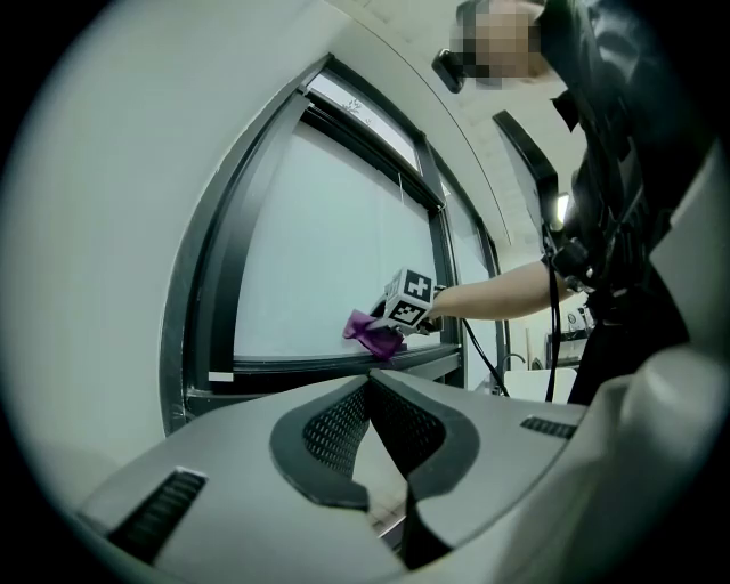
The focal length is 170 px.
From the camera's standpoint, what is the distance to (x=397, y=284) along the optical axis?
28.4 centimetres

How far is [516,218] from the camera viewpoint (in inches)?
82.92

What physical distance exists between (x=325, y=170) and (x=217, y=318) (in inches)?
20.35

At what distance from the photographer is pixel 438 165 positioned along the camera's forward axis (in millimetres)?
1379

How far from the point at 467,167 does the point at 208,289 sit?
219.0 centimetres

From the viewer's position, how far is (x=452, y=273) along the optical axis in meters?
0.767

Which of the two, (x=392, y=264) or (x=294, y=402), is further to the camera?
(x=392, y=264)

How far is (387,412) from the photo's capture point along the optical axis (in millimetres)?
87

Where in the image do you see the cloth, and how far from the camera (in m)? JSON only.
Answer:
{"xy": [371, 333], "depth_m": 0.393}

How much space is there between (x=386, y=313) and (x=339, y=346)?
17.4cm

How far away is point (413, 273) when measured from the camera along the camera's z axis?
28.6 cm

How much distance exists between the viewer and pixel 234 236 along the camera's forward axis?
0.695ft

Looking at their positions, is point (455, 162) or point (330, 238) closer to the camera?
point (330, 238)

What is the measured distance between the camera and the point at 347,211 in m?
0.507

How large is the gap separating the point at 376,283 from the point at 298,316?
10.46 inches

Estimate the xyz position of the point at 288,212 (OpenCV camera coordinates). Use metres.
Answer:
(-0.190, -0.189, 0.375)

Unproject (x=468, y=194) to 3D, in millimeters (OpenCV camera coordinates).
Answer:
(1232, -1170, 1753)
